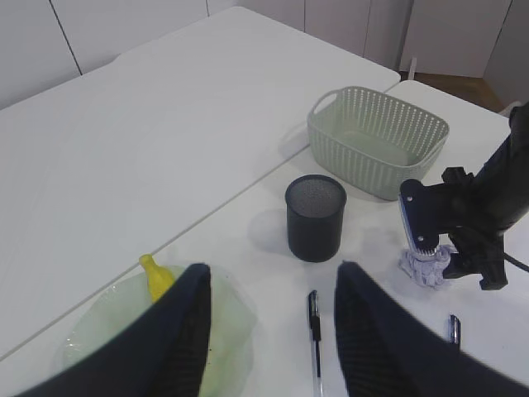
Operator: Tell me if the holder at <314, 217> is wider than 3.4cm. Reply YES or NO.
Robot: YES
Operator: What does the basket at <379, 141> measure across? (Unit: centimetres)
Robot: roughly 21.4cm
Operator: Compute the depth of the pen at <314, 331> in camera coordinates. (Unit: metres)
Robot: 0.519m or so.
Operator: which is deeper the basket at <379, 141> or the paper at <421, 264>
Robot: It would be the basket.
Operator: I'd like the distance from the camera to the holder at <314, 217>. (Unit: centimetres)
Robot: 52.3cm from the camera.
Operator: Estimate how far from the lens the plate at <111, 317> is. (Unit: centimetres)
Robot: Looks like 52.0cm.
